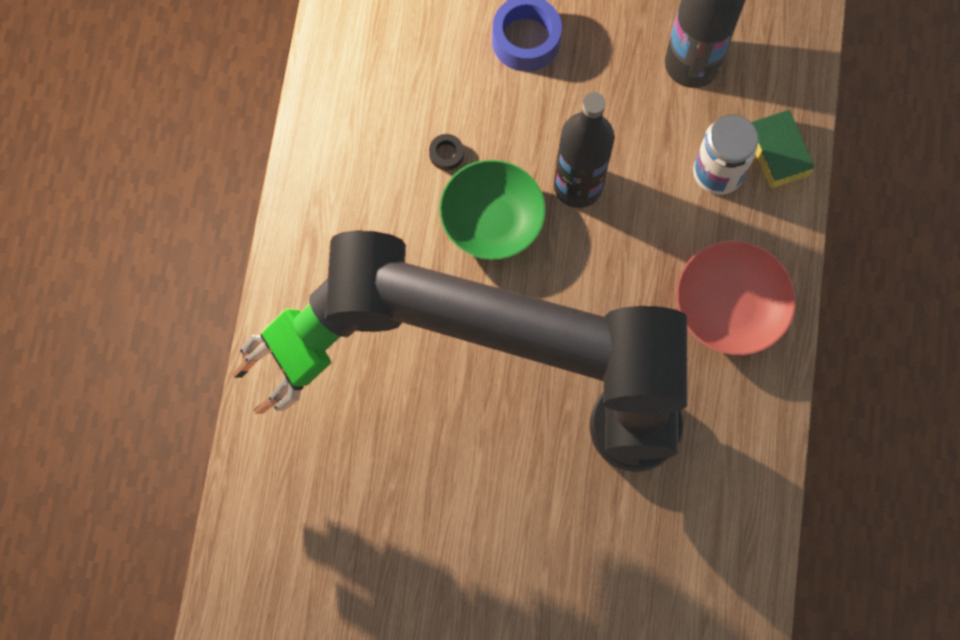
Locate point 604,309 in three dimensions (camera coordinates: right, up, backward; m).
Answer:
(0.185, 0.016, -2.228)

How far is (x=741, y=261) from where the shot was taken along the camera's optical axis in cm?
223.4

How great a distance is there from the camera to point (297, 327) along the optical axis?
6.531 feet

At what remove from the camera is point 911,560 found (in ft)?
9.931

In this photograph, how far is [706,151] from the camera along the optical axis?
2.175 metres

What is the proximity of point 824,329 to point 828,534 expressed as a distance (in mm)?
432

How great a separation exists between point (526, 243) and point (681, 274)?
23.2 centimetres

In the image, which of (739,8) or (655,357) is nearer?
(655,357)

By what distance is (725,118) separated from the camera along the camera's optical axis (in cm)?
216.6

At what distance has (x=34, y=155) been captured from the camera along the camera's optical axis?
3254 millimetres

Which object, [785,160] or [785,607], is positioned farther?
[785,160]

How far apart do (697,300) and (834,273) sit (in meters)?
1.062

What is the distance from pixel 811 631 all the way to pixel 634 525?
1.009 meters

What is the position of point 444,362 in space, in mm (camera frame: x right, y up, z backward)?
(-52, -62, -2204)

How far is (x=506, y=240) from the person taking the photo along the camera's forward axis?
2251 millimetres

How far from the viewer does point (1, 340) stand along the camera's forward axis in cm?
313.9

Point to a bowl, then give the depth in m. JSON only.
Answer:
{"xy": [492, 209], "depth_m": 2.266}

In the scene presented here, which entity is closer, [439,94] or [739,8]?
[739,8]
